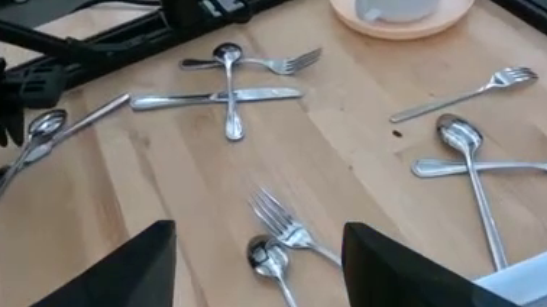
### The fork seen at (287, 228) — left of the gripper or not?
Nope.

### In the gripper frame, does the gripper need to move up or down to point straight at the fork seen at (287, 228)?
Down.

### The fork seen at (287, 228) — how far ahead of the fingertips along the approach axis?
About 30.2 cm.

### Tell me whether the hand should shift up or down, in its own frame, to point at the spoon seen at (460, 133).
Down.

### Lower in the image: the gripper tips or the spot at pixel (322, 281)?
The spot at pixel (322, 281).

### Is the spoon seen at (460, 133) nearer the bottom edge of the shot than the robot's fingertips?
Nope.

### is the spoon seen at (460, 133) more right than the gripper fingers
Yep.

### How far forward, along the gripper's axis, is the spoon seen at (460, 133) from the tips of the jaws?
About 36.0 cm.

